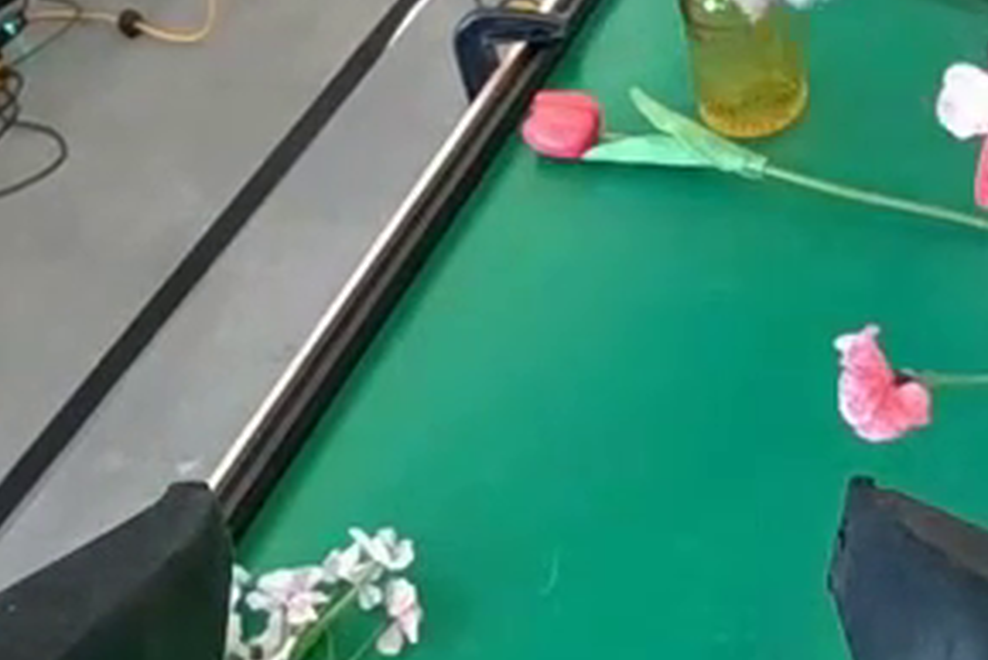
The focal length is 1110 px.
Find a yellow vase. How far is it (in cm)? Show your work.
Location: (736, 42)
Edges: (689, 47), (800, 31)
Size in the image = sqrt((800 - 689)^2 + (47 - 31)^2) = 112 px
True size: about 6.0 cm
Distance = focal length * true size / size in the image = 1110 * 6.0 / 112 = 59.5 cm
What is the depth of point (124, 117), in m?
2.437
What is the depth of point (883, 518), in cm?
9.7
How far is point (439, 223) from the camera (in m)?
0.671
